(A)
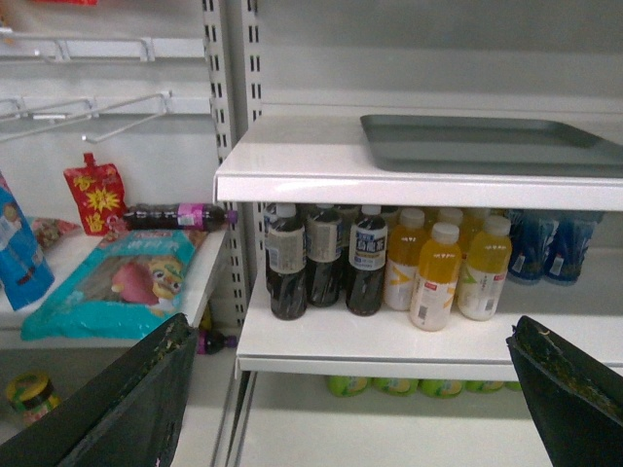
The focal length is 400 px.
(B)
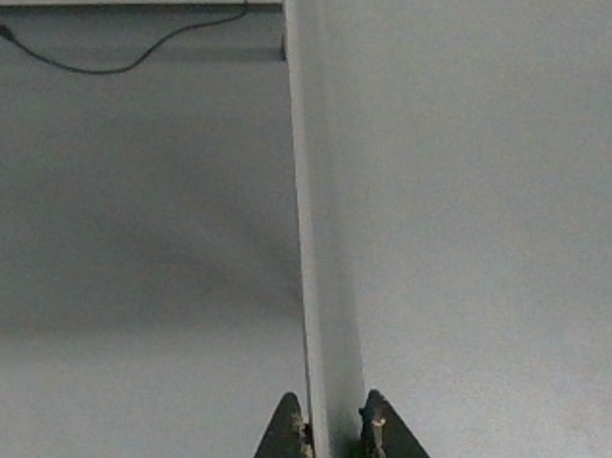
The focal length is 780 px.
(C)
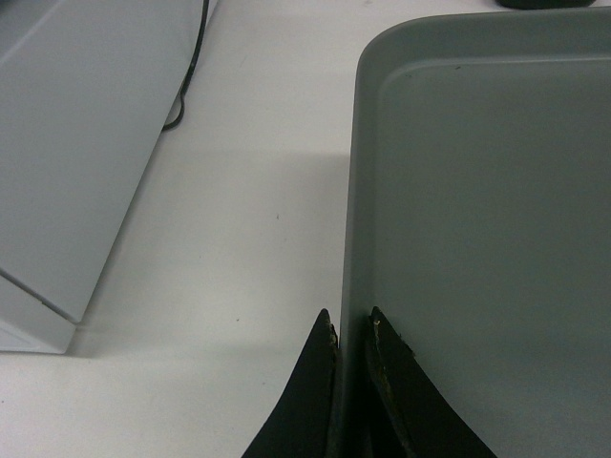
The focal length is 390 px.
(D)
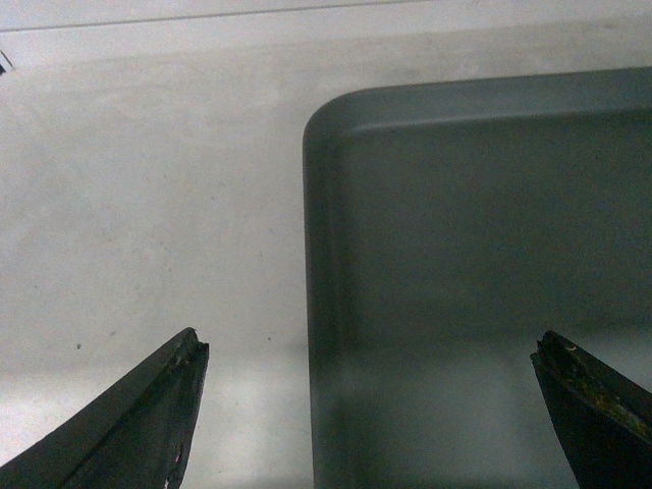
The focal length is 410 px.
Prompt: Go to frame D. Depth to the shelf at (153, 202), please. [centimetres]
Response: I'd estimate 18.3 cm.

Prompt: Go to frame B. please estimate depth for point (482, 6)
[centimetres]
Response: Depth: 16.2 cm.

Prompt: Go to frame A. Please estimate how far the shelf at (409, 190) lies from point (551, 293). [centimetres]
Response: ~49.6 cm

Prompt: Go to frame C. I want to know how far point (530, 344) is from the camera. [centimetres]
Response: 10.1 cm, roughly.

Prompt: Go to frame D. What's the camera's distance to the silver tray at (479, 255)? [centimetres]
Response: The depth is 14.9 cm.

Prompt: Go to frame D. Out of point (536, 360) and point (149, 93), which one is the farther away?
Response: Point (149, 93), it's more distant.

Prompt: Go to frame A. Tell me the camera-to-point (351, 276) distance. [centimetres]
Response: Looks like 67.5 cm.

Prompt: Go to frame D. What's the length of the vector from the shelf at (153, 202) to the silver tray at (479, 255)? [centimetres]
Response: Around 14.0 cm.

